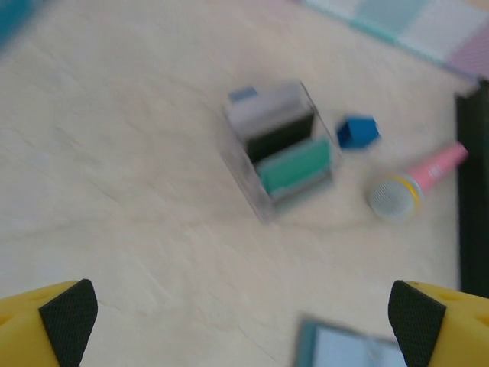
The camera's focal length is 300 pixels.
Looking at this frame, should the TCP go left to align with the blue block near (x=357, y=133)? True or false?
false

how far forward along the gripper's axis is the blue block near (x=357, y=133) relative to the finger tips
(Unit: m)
0.286 metres

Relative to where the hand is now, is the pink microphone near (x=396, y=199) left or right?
right

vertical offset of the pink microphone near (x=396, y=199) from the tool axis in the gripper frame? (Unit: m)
down 0.086 metres

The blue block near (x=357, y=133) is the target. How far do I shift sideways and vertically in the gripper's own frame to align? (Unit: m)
right 0.143 metres, down 0.032 metres

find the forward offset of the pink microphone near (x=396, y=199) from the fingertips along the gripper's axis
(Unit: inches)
8.6 inches

